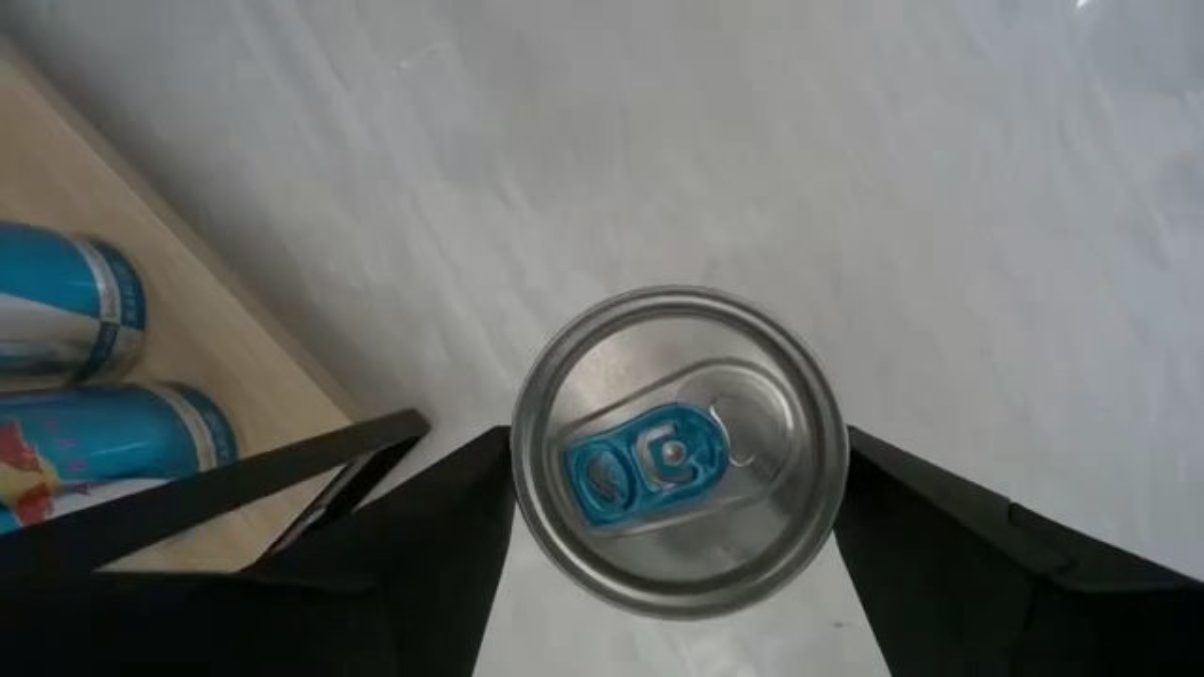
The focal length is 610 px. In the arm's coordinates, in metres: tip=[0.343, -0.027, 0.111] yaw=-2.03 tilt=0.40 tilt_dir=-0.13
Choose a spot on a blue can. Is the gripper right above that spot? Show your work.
Blue can: pixel (89, 435)
Going straight down, the gripper lands at: (663, 450)
Offset right in the picture ≈ -0.146 m
Offset up in the picture ≈ -0.003 m
Picture right, in the arm's axes = (cos(yaw), sin(yaw)) = (cos(-2.03), sin(-2.03)) = (-0.443, -0.896)
Picture up, in the arm's axes = (-sin(yaw), cos(yaw)) = (0.896, -0.443)
Move = offset right × picture right + offset up × picture up = -0.146 × (-0.443, -0.896) + (-0.003) × (0.896, -0.443) = (0.062, 0.132) m
Target = tip + move = (0.343, -0.027) + (0.062, 0.132) = (0.405, 0.105) m
Distance to move = √(0.062² + 0.132²) = 0.146 m
Lined up (within 0.02 m)? 0.146 ≥ 0.02, so no
